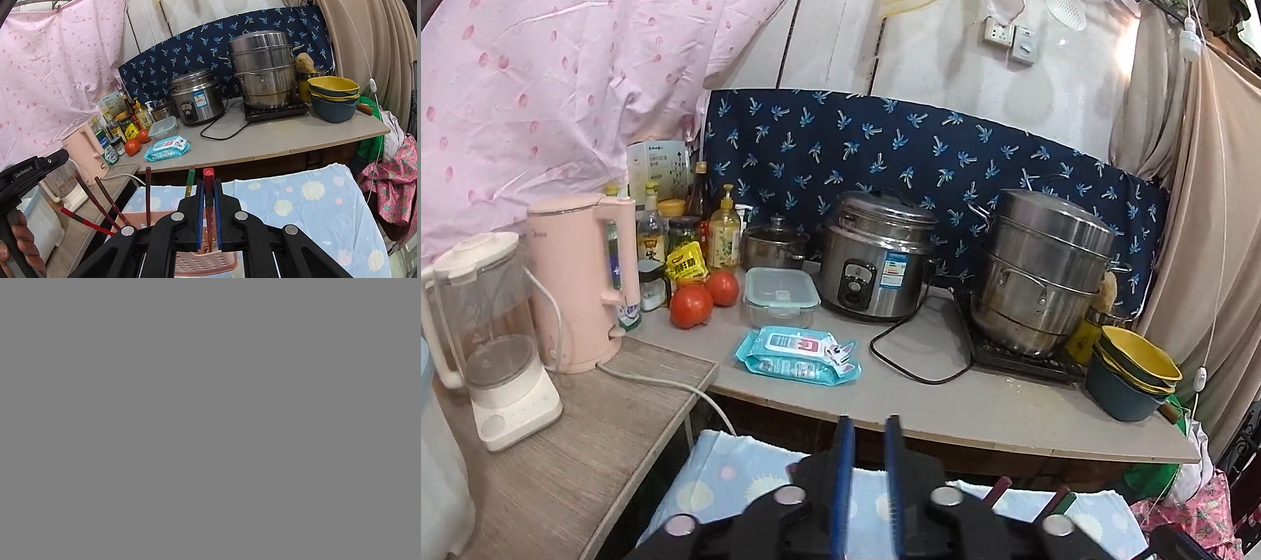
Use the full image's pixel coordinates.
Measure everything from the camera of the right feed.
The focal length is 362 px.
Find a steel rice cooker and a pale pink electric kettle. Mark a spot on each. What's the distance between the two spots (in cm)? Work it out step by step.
Steel rice cooker: pixel (877, 261), depth ≈ 72.2 cm
Pale pink electric kettle: pixel (580, 278), depth ≈ 36.4 cm
Gap in the image plane ≈ 40.9 cm
Depth gap = 72.2 - 36.4 = 35.8 cm
Distance = sqrt(gap in the image plane^2 + depth gap^2) = sqrt(40.9^2 + 35.8^2) = 54.4 cm
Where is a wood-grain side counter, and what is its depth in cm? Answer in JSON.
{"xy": [573, 450], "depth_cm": 29.6}
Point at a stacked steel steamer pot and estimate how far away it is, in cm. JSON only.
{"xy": [1038, 274], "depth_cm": 63.3}
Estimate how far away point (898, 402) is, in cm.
57.0
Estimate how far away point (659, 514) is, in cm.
31.5
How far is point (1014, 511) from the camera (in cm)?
43.1
